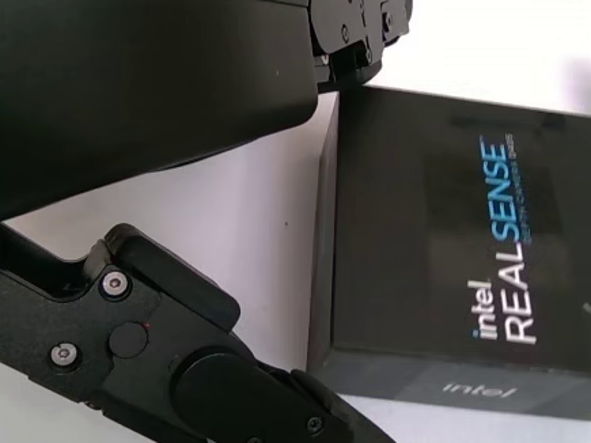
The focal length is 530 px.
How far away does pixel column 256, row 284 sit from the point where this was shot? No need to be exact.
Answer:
7 in.
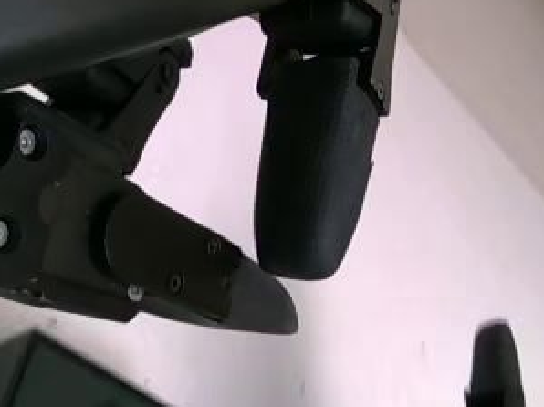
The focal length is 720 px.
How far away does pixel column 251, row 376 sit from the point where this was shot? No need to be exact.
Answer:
13 in.
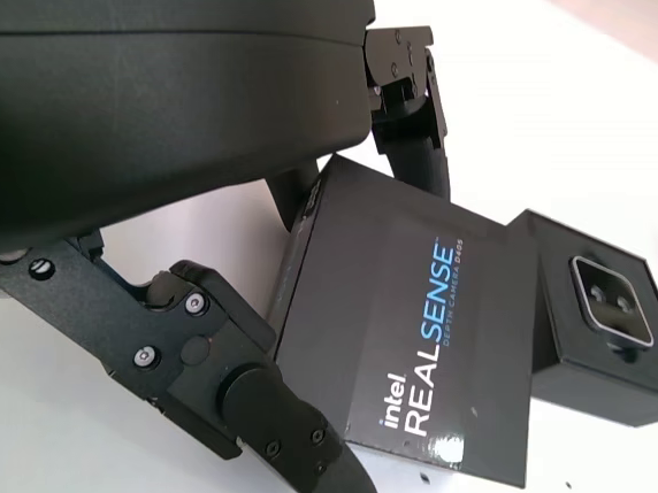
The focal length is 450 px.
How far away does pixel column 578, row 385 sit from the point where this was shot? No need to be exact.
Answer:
8 in.
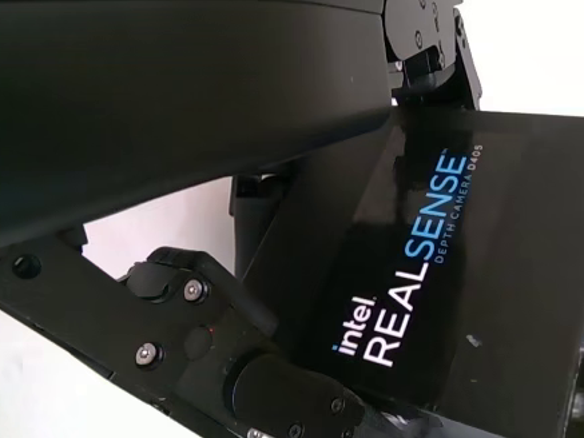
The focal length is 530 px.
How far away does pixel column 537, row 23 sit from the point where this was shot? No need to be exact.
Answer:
10 in.
